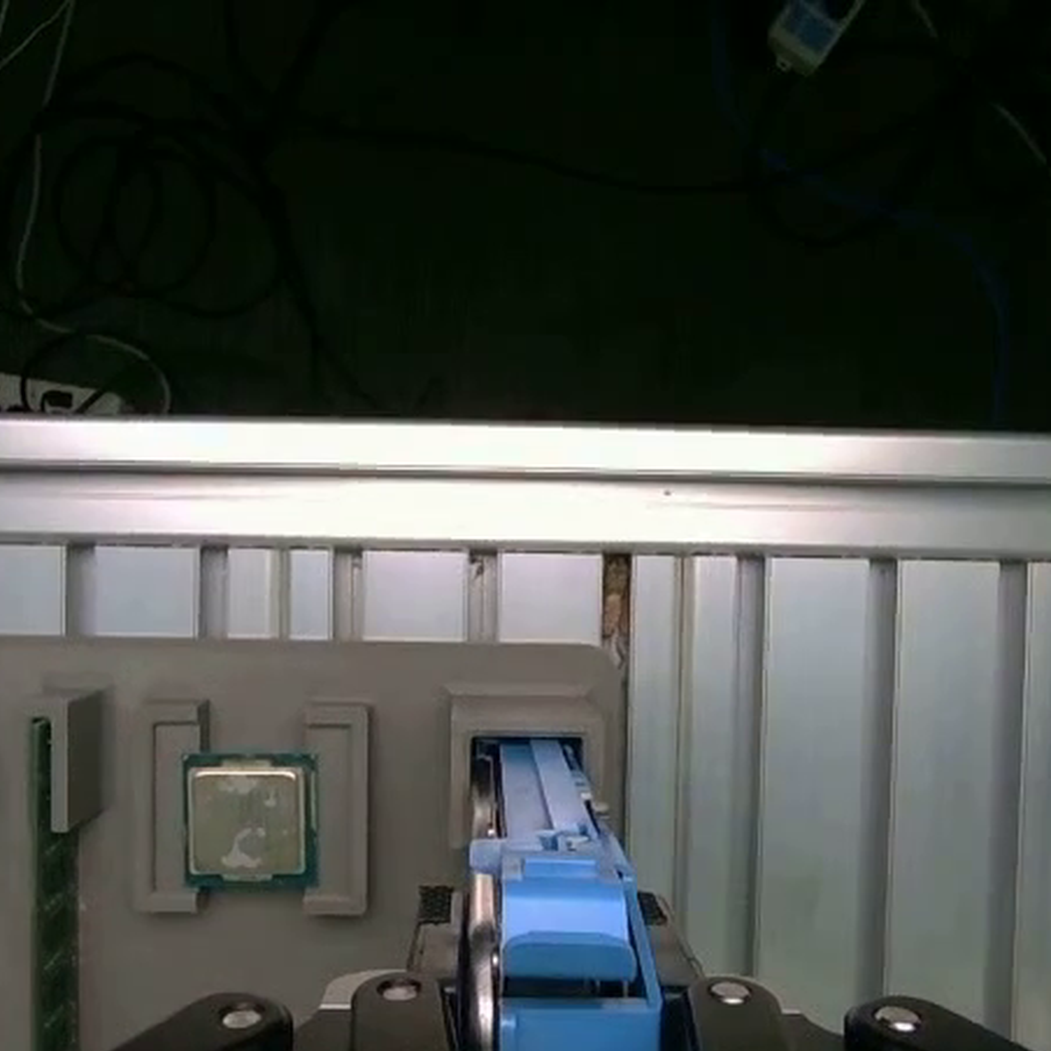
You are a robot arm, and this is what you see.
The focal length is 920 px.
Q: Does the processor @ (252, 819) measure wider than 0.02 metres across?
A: yep
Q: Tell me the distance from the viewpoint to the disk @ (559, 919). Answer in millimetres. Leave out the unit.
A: 125
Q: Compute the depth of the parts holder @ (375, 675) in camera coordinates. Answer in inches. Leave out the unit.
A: 10
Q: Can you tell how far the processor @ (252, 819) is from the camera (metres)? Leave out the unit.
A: 0.25
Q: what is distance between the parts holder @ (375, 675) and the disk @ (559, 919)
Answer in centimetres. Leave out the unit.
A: 15
